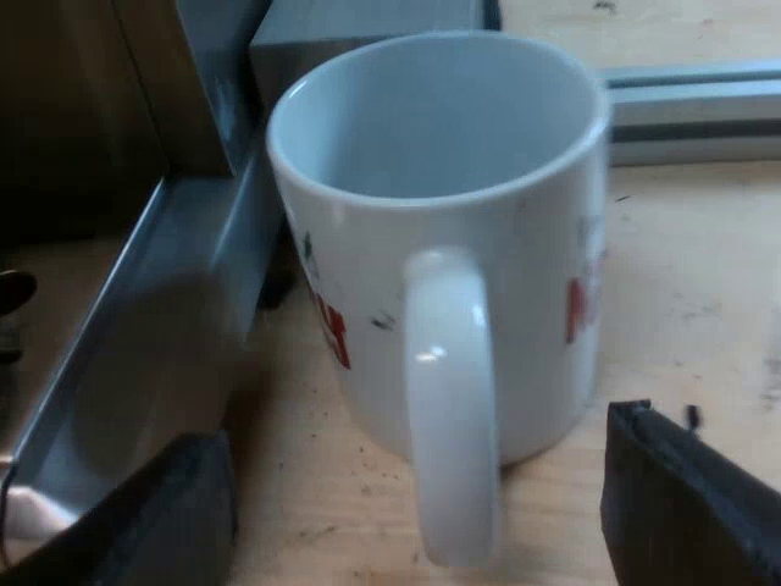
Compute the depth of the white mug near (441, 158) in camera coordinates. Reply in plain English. Looking through the camera, the white mug near (441, 158) is about 22.4 centimetres away.
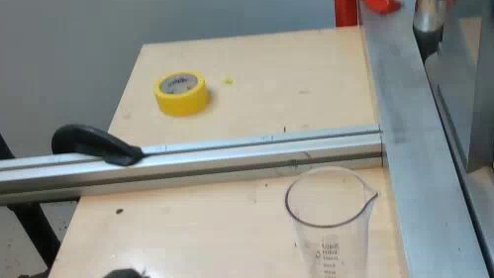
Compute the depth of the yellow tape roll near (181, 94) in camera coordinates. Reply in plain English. Looking through the camera, the yellow tape roll near (181, 94) is about 62.9 centimetres away.
